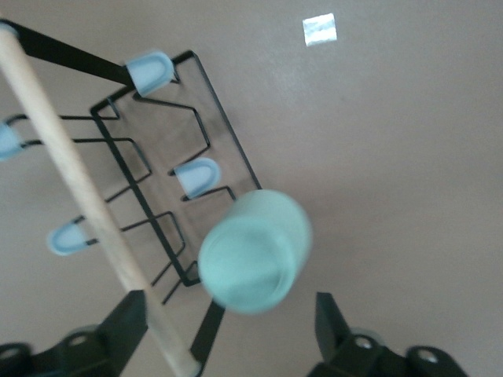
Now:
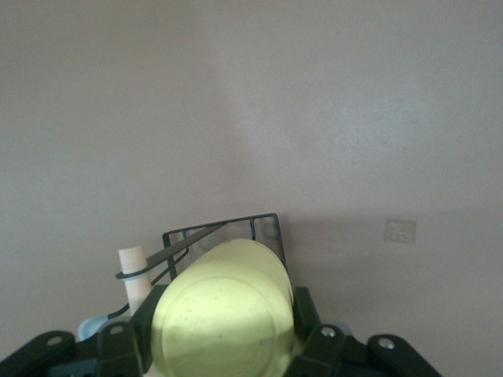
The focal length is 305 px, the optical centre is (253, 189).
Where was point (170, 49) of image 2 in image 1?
out of view
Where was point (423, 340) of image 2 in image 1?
[366, 135]
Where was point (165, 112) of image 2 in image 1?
out of view
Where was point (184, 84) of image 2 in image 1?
out of view
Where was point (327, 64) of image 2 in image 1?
out of view
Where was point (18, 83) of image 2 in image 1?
out of view
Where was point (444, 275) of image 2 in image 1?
[370, 62]
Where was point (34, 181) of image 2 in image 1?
out of view
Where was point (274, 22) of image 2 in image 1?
out of view
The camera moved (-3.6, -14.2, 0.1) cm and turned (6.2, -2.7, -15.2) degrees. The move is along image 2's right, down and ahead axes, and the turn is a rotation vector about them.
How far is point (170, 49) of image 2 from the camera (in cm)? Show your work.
Match in image 1: out of view, so can't triangulate
Depth: about 34.4 cm
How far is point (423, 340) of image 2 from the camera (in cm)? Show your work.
Match in image 1: (366, 135)
Lens distortion: small
Corrected for the turn = (366, 135) rotated by (-6.2, 2.7, 15.2) degrees = (388, 201)
Shift in y = 201 - 340 = -139 px
Pixels from centre = 201 - 189 = 12 px
Depth = (focal length * move down - pixels from centre * move ahead) / shift = (305 * (-14.2) - 12 * 0.1) / (-139) = (-4331 - 1.2) / (-139) = -4332.2 / (-139) = 31.2 cm
